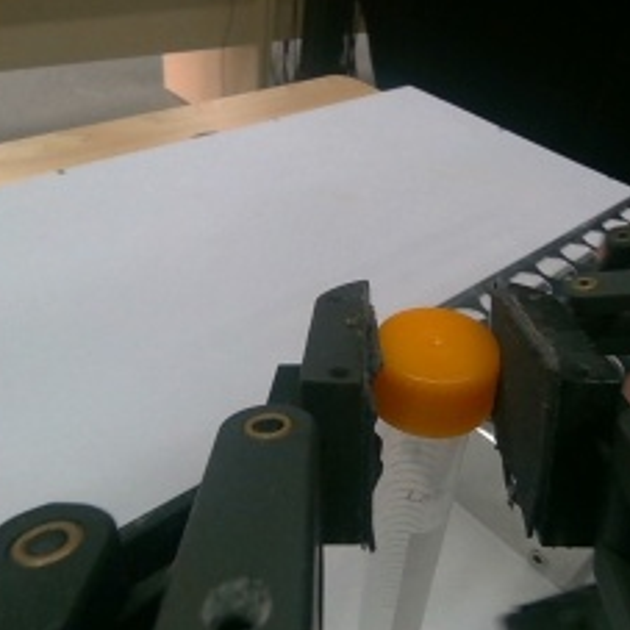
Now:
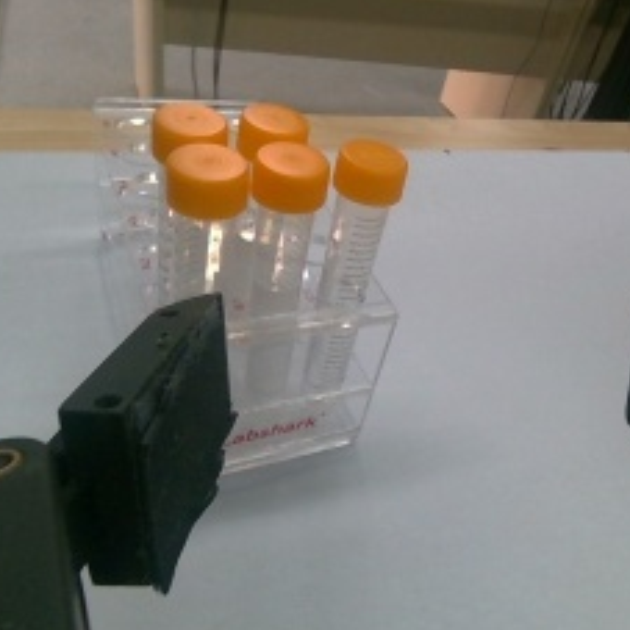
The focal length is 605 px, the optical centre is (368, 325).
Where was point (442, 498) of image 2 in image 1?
hidden
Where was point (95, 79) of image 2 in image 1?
out of view
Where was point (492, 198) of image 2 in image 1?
[112, 213]
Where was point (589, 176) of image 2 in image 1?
[230, 157]
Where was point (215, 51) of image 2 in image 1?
out of view
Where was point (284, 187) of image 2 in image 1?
out of view
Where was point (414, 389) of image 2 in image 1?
out of view
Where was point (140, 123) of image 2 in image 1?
out of view
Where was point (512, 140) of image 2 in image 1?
[156, 135]
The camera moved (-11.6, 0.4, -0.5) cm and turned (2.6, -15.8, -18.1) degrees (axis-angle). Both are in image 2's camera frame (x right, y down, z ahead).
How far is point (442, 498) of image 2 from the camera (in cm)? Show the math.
Same point in image 1: hidden, so can't triangulate
Depth: about 23.8 cm
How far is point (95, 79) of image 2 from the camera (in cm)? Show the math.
Same point in image 1: out of view, so can't triangulate
Depth: about 197.2 cm
